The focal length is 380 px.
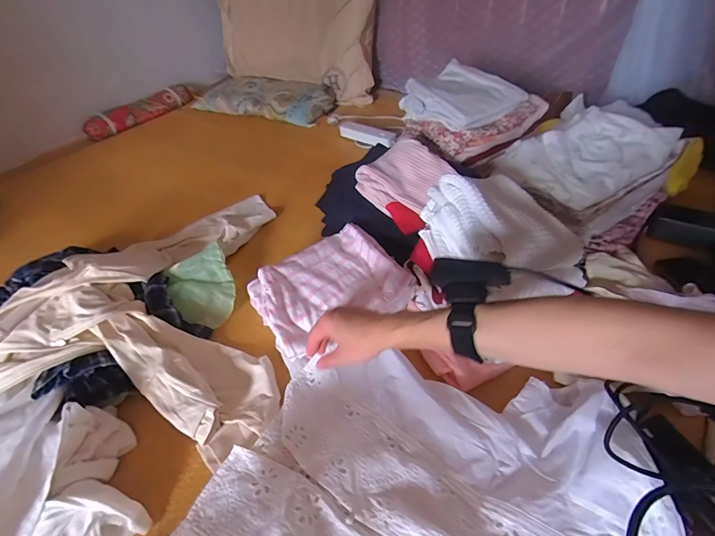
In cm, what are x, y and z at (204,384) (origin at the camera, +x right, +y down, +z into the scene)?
(-22.1, 16.8, 54.5)

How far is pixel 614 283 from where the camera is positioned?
22.56 inches

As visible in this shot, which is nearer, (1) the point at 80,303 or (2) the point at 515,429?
(2) the point at 515,429

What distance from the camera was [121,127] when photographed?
130.7cm

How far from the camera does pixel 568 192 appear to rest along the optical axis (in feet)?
1.965

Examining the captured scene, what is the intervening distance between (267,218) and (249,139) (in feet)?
1.292

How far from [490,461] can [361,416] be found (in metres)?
0.163

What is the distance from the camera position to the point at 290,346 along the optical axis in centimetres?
50.9

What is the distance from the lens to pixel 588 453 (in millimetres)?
404

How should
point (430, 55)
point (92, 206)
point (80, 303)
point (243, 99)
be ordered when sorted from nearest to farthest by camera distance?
point (80, 303)
point (92, 206)
point (430, 55)
point (243, 99)

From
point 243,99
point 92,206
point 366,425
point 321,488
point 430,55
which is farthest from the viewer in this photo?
point 243,99

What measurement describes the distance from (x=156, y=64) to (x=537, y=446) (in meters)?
1.788

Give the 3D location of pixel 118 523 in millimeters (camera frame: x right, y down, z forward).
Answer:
(-267, 285, 421)

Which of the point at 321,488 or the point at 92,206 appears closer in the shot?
the point at 321,488

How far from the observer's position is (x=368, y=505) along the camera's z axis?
42.0 cm

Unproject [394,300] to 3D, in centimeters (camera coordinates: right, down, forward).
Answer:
(5.5, 4.9, 55.9)

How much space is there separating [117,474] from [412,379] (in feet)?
1.299

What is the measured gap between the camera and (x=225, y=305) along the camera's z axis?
651 millimetres

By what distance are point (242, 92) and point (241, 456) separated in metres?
1.272

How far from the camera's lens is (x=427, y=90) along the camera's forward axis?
762 mm

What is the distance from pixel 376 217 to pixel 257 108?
2.711 feet

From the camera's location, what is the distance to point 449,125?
74.0 cm
